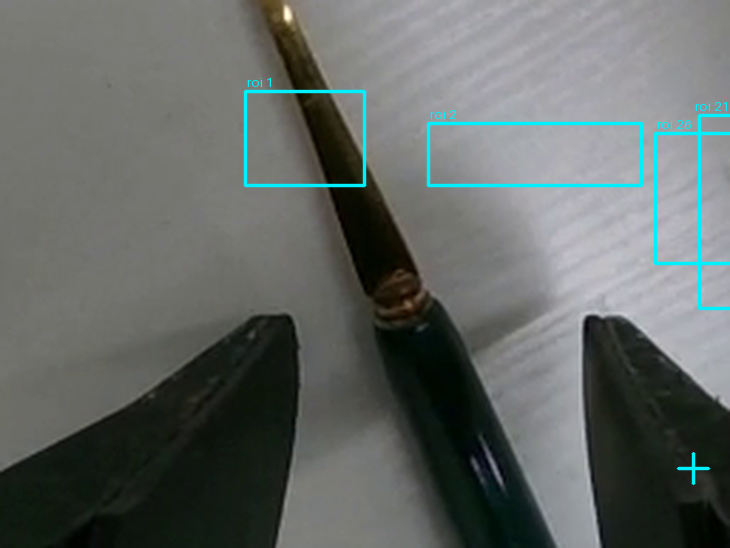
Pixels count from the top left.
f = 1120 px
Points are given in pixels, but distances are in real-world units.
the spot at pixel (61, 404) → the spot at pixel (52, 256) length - 2 cm
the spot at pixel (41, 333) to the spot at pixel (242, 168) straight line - 3 cm
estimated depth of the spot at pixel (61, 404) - 15 cm
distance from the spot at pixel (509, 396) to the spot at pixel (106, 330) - 6 cm
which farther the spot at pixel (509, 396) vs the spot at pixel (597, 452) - The spot at pixel (509, 396)
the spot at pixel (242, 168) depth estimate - 14 cm
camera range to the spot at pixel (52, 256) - 14 cm
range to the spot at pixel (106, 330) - 15 cm
